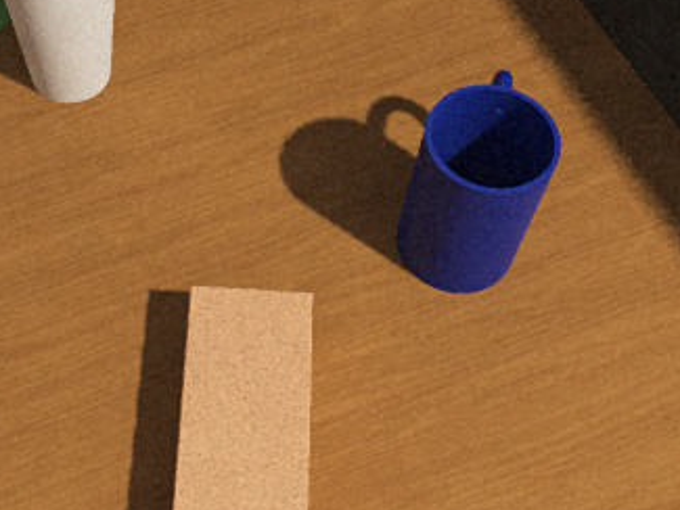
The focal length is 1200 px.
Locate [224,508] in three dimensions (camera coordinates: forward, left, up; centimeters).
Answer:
(55.9, 5.4, -11.8)

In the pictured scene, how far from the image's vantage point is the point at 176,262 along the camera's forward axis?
2.172 ft

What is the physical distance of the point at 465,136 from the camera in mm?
650

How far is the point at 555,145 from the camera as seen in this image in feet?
1.97

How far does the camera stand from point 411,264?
669 mm

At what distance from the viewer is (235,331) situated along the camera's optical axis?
60.5cm

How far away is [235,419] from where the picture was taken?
0.58 m

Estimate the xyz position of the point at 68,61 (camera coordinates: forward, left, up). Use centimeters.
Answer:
(66.9, 15.5, 11.1)

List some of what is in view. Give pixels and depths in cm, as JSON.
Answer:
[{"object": "box", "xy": [243, 437], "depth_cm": 57.8}, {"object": "mug", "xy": [467, 218], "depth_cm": 60.5}, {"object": "cup", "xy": [68, 11], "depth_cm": 62.7}]

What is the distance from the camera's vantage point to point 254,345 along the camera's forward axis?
603mm

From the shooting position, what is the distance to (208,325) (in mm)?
606
